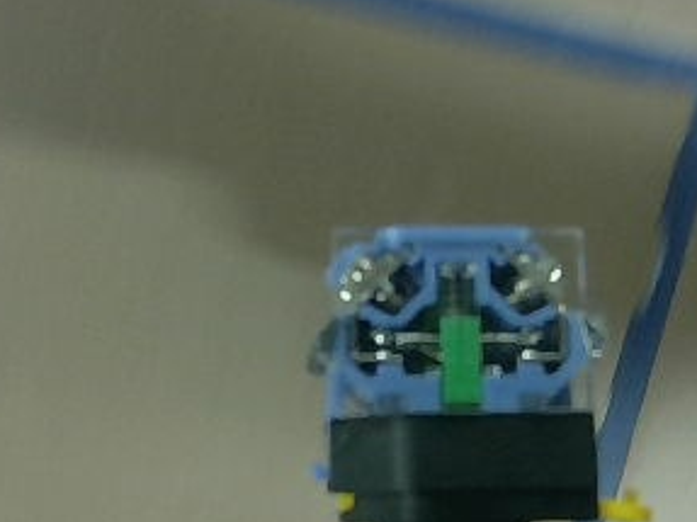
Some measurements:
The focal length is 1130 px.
Query: Could you estimate how far the spot at pixel (176,299) is from the camera?
Result: Around 310 mm.
Query: Give me the depth of the spot at pixel (654,265).
Result: Around 314 mm.
Query: Need depth of the spot at pixel (200,416) from the camera.
Result: Around 316 mm.
Query: what is distance of the spot at pixel (448,134) to the camera
Result: Around 306 mm.
Query: does the spot at pixel (690,311) sit further than 140 mm away from the lens
Result: Yep.
